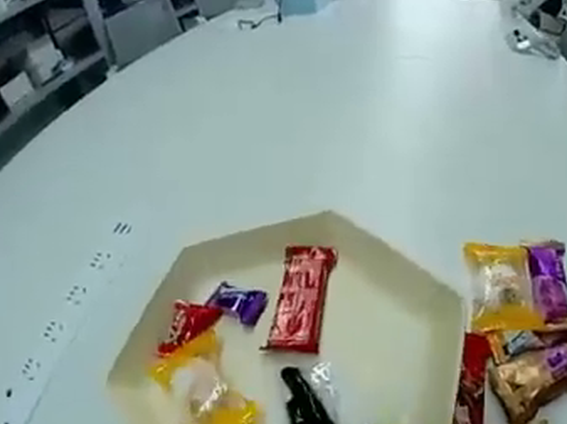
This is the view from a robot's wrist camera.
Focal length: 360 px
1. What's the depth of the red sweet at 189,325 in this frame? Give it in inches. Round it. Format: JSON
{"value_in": 9}
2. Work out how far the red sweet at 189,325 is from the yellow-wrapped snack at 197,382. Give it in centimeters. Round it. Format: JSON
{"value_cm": 5}
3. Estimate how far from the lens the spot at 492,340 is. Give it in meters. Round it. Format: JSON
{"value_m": 0.18}
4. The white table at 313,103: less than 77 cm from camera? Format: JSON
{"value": true}
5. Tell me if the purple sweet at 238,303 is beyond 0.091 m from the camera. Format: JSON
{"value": true}
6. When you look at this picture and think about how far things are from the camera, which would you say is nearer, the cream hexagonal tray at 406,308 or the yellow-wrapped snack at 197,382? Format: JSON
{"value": "yellow-wrapped snack"}
